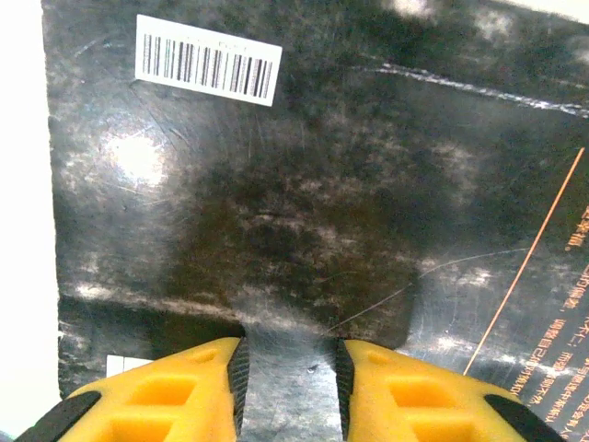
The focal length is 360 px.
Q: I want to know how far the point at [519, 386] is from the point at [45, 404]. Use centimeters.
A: About 14 centimeters.
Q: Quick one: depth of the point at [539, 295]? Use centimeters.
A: About 9 centimeters from the camera.
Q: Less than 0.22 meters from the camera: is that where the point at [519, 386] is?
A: Yes.
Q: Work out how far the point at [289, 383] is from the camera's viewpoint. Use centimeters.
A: It's roughly 10 centimeters from the lens.
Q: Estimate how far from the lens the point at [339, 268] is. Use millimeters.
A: It's 87 millimeters away.
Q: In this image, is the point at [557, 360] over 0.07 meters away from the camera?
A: Yes.
